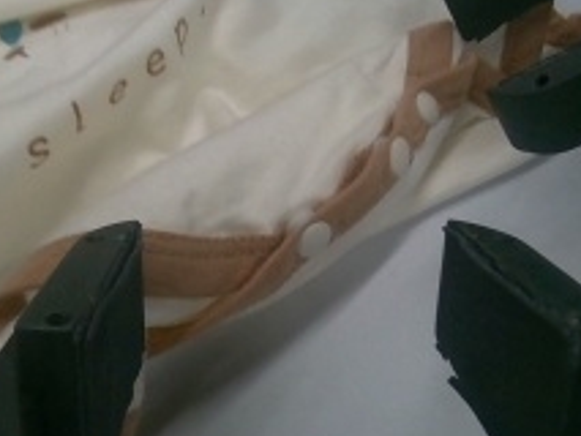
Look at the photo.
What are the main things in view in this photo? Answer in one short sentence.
The photo shows a cream garment with brown trim and white snaps, a pale surface, and dark gripper parts.
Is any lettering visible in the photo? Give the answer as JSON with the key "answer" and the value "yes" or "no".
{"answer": "yes"}
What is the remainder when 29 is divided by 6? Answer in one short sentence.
The remainder is 5.
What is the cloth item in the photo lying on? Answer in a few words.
A plain, pale surface
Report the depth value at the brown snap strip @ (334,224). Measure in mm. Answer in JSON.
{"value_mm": 131}
